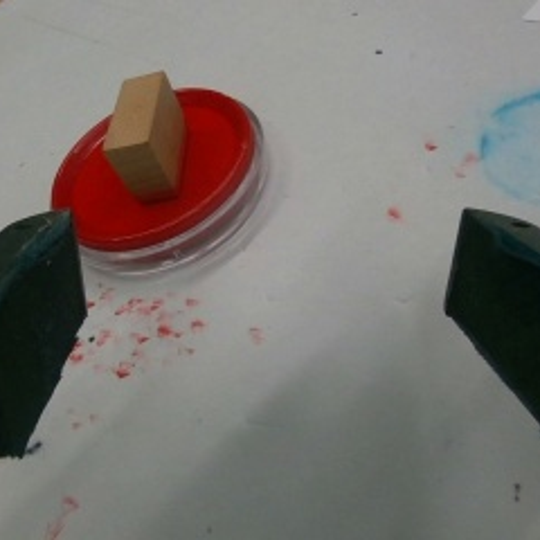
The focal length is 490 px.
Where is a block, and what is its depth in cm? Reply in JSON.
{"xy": [149, 136], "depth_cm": 14.1}
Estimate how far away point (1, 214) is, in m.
0.206
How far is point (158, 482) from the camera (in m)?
0.120
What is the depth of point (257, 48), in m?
0.222
